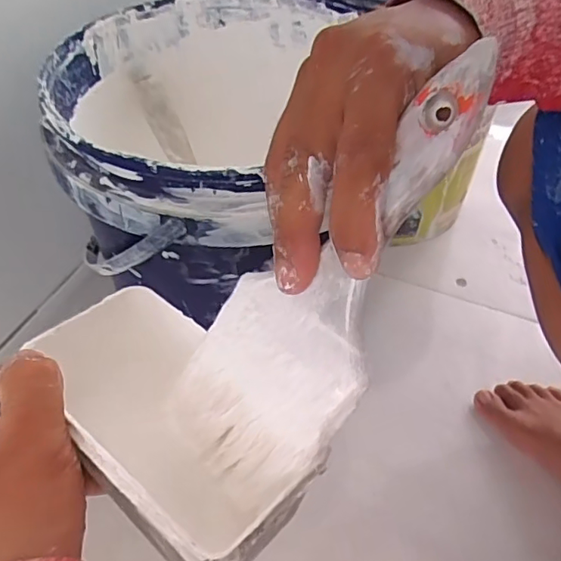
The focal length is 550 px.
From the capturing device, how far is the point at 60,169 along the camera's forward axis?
0.399 metres

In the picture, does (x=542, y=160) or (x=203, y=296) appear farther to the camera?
(x=203, y=296)

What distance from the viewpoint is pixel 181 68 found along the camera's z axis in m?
0.571

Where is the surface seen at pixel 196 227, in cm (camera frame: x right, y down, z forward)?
(-5.7, -3.5, 36.8)

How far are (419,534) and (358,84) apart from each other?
50.0 centimetres

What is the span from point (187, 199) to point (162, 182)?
0.019 metres

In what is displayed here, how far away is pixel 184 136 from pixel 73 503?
0.439 meters

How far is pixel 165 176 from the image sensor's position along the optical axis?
35.2cm

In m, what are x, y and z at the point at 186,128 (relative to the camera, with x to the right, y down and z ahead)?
(-0.100, -0.162, 0.584)

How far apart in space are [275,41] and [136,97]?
15.9 centimetres

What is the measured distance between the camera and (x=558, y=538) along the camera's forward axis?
538mm

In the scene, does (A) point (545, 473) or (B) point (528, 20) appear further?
(A) point (545, 473)

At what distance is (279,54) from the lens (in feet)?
1.927

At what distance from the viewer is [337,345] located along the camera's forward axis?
0.734ft

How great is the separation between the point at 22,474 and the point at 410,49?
22.0cm

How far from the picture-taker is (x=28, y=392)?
225mm

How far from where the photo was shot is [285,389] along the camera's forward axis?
0.771 ft

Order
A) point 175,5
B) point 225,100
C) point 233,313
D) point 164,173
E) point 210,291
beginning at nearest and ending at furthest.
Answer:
point 233,313 → point 164,173 → point 210,291 → point 175,5 → point 225,100

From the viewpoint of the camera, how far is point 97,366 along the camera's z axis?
0.308 m

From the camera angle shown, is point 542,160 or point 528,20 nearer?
point 528,20

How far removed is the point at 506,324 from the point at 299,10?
46.4 centimetres

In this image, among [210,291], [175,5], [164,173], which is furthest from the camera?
[175,5]

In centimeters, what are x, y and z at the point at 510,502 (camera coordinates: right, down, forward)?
(23.7, 22.8, 56.3)
